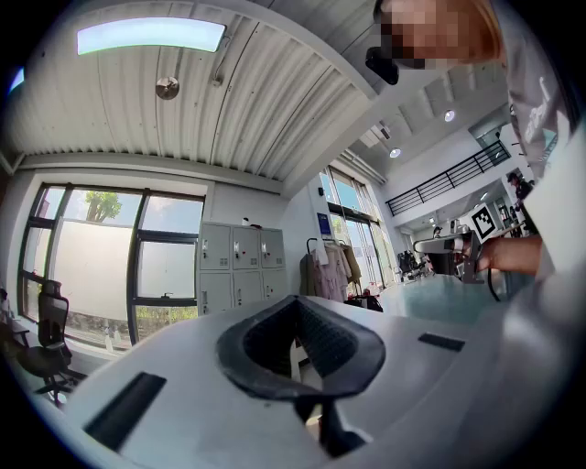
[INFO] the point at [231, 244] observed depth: 1.26 metres
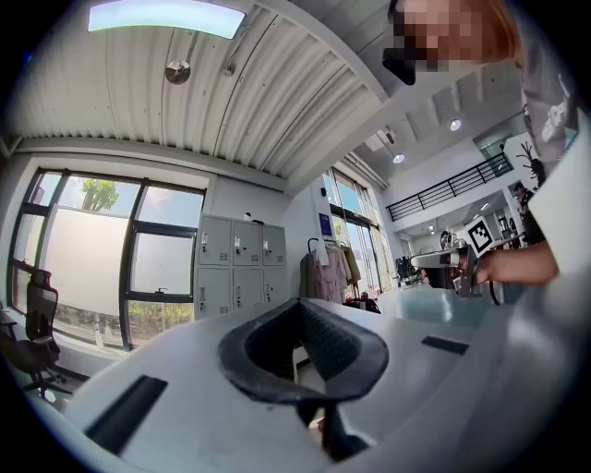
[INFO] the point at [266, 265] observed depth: 1.35 metres
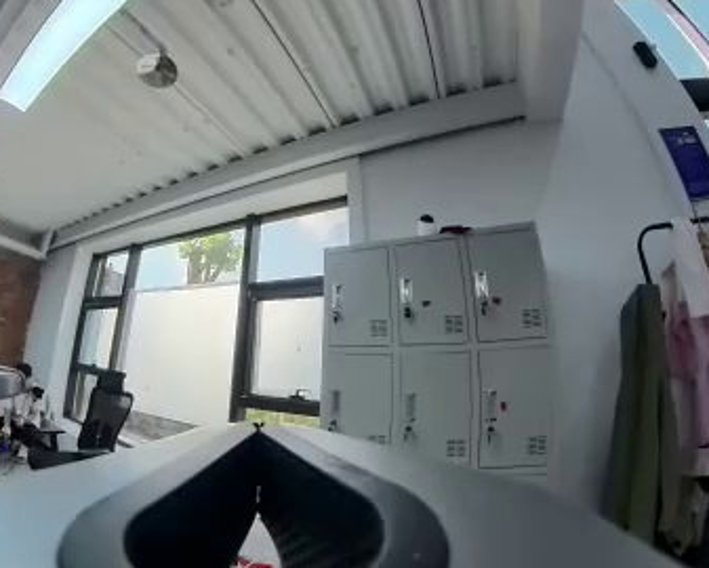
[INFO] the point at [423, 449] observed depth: 1.17 metres
